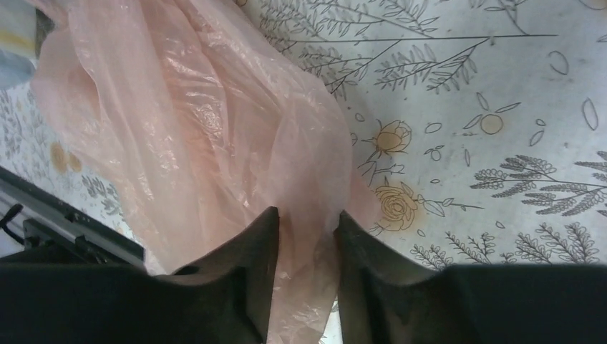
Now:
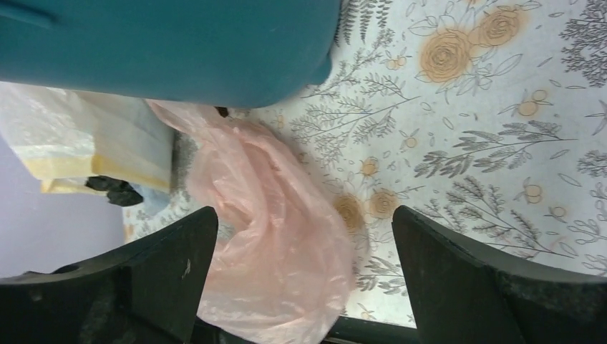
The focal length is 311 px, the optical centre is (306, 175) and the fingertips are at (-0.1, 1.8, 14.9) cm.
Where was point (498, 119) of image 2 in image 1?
out of view
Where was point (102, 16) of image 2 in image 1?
out of view
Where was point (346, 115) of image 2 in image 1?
[378, 24]
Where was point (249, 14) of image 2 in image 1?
out of view
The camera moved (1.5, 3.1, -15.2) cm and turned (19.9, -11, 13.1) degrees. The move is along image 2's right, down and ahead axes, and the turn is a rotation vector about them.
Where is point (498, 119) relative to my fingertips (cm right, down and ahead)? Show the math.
Match in image 1: out of view, so can't triangulate
Depth by eye ≈ 23.6 cm
Right of the camera ≈ 14.8 cm
Down from the camera ≈ -4.3 cm
Offset = (right, down, depth) − fingertips = (14.8, -4.3, 23.6) − (-0.1, 1.8, 14.9) = (14.9, -6.1, 8.7) cm
Between the fingers? no
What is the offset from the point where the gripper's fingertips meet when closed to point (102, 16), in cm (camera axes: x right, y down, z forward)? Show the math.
Match in image 1: out of view, so can't triangulate
Depth by eye ≈ 16.4 cm
Right of the camera ≈ -10.9 cm
Down from the camera ≈ -8.5 cm
Offset = (right, down, depth) − fingertips = (-10.9, -8.5, 16.4) − (-0.1, 1.8, 14.9) = (-10.8, -10.3, 1.5) cm
Between the fingers? no
